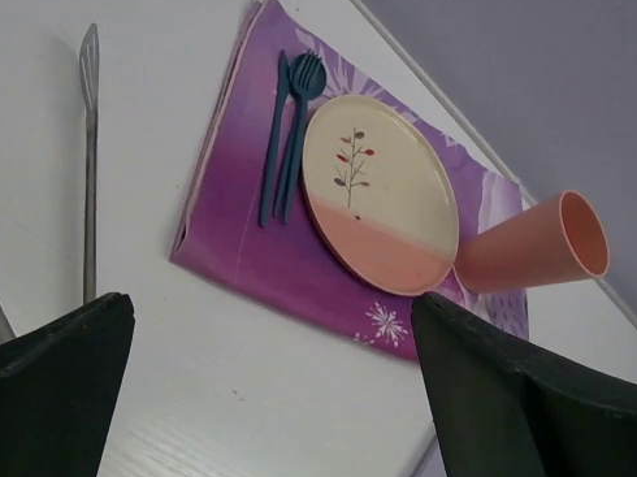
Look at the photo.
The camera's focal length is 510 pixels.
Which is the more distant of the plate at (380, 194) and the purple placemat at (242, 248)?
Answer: the plate
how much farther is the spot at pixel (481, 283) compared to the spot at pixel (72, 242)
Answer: about 0.231 meters
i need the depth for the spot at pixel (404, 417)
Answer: about 0.443 meters
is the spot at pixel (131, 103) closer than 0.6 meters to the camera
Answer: yes
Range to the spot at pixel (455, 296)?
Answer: about 0.534 meters
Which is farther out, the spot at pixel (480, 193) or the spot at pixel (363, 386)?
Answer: the spot at pixel (480, 193)
